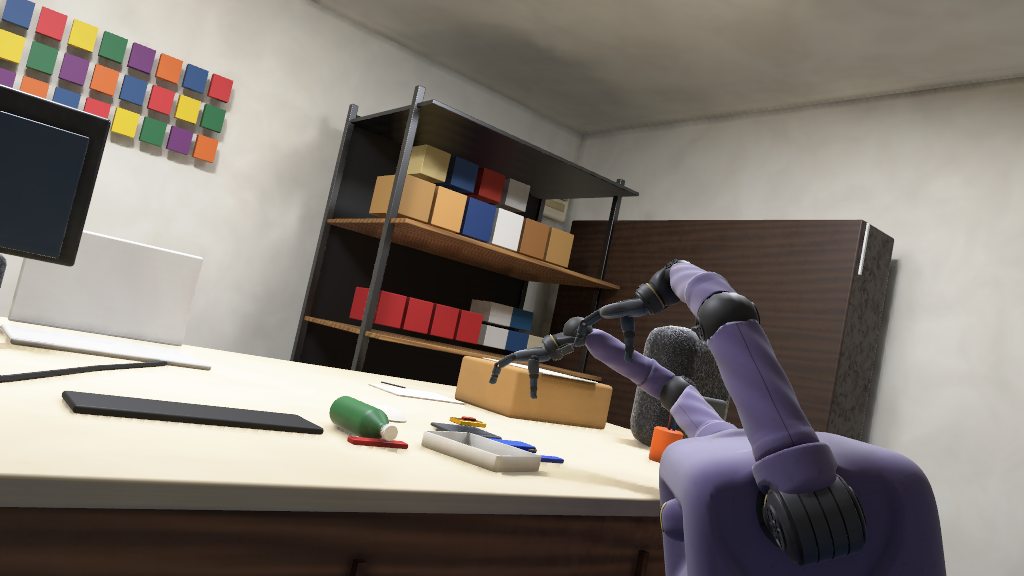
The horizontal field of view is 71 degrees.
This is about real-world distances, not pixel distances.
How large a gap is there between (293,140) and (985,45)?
3.77 metres

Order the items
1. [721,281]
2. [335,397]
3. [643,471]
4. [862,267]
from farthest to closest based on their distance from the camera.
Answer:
[862,267] > [335,397] > [643,471] > [721,281]

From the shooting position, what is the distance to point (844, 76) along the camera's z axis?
401.0 centimetres

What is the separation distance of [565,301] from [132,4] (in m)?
3.13

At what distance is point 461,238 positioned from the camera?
3850mm

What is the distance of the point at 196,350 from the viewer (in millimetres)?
2651

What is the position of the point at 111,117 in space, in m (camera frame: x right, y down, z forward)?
(-2.145, -0.913, 3.857)

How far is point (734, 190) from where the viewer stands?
477.3 centimetres

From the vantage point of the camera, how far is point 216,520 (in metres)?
0.99

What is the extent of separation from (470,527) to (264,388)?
3.144 feet

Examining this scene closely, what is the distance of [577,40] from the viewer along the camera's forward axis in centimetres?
426.6

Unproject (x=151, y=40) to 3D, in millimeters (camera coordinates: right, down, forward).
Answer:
(-1979, -1358, 3951)

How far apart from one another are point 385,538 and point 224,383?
95.9cm

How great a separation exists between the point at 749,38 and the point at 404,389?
2.61 meters

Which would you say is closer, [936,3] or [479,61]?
[936,3]

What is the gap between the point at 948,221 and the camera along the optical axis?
3732mm

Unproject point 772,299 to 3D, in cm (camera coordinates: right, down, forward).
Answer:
(138.3, 6.1, 382.1)

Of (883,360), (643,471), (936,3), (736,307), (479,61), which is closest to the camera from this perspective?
(736,307)

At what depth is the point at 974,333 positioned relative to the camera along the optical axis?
353.4cm

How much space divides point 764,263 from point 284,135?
2944mm

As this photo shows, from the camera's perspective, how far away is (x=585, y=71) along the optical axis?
4.70m

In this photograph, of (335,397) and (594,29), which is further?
(594,29)

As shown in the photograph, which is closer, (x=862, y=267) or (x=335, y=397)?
(x=335, y=397)
